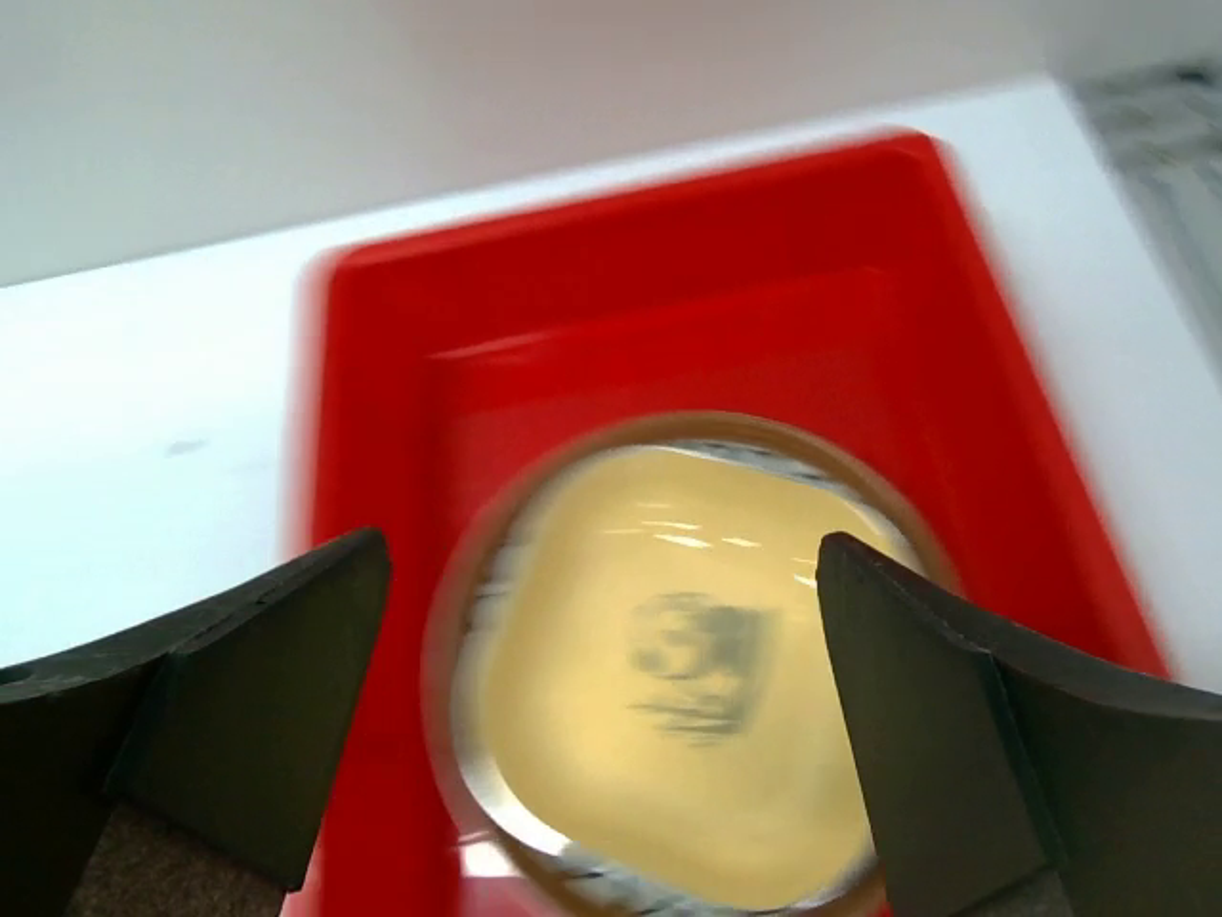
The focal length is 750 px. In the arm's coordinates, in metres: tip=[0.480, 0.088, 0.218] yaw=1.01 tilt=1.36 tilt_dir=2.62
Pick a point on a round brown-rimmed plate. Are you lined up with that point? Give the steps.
Round brown-rimmed plate: at (638, 725)
Where the gripper would land if it went straight down: (681, 680)
Gap right in the picture ≈ -0.016 m
Gap up in the picture ≈ -0.015 m
Picture right, in the arm's axes = (cos(yaw), sin(yaw)) = (cos(1.01), sin(1.01)) = (0.532, 0.847)
Picture up, in the arm's axes = (-sin(yaw), cos(yaw)) = (-0.847, 0.532)
Move = gap right × picture right + gap up × picture up = -0.016 × (0.532, 0.847) + (-0.015) × (-0.847, 0.532) = (0.004, -0.022) m
Target = tip + move = (0.480, 0.088) + (0.004, -0.022) = (0.484, 0.066) m
Distance to move = √(0.004² + (-0.022)²) = 0.022 m
Lined up (within 0.02 m)? 0.022 ≥ 0.02, so no
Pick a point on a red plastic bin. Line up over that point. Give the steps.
Red plastic bin: at (821, 281)
Where the gripper would land if it went straight down: (681, 680)
Gap right in the picture ≈ 0.074 m
Gap up in the picture ≈ 0.204 m
Picture right, in the arm's axes = (cos(yaw), sin(yaw)) = (cos(1.01), sin(1.01)) = (0.532, 0.847)
Picture up, in the arm's axes = (-sin(yaw), cos(yaw)) = (-0.847, 0.532)
Move = gap right × picture right + gap up × picture up = 0.074 × (0.532, 0.847) + 0.204 × (-0.847, 0.532) = (-0.133, 0.171) m
Target = tip + move = (0.480, 0.088) + (-0.133, 0.171) = (0.347, 0.259) m
Distance to move = √((-0.133)² + 0.171²) = 0.217 m
Already lined up (within 0.02 m)? 0.217 ≥ 0.02, so no
